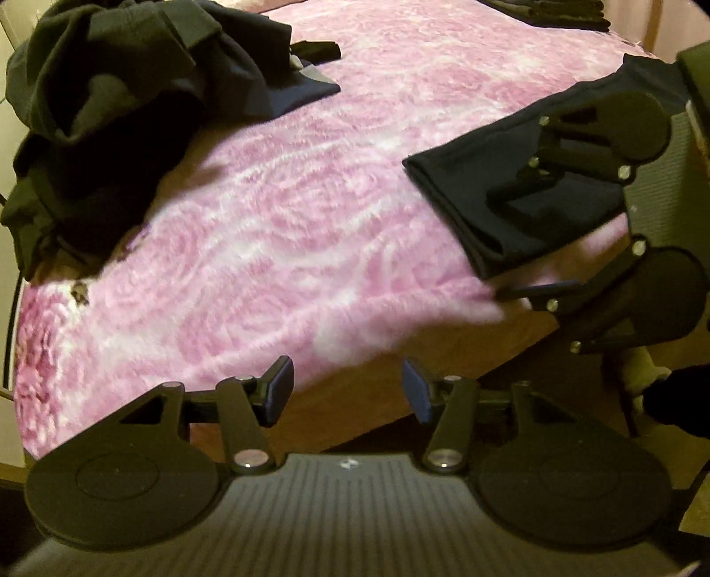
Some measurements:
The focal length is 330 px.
What's the z-distance of the pink fleece blanket @ [311, 213] from the camera? 28.2 centimetres
Need depth of the folded navy garment @ [470, 195] from the camera. 25.0 centimetres
Checking: how far is the spot at pixel [74, 344] from my camera right now? 25.2 centimetres
How far from the camera would you say the spot at pixel [494, 282] is? 22.4 centimetres
In this image, which is closer: the spot at pixel [176, 211] or the spot at pixel [413, 71]? The spot at pixel [176, 211]
The spot at pixel [469, 73] is how far from the camera? 39.2 centimetres
how far apart the pink fleece blanket @ [311, 213] and the spot at pixel [218, 103] 23.0 centimetres
